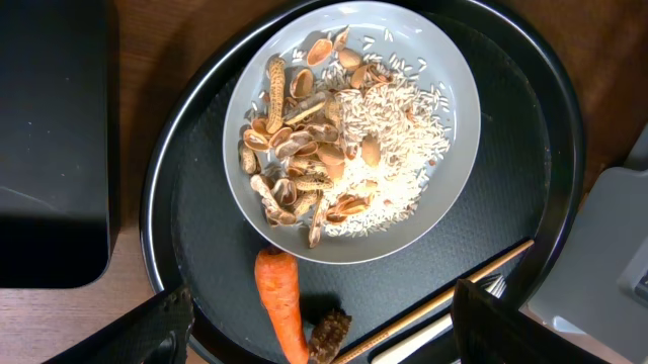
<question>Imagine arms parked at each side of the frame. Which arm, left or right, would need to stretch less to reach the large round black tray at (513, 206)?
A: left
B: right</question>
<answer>B</answer>
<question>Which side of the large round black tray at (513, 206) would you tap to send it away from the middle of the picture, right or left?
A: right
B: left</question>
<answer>B</answer>
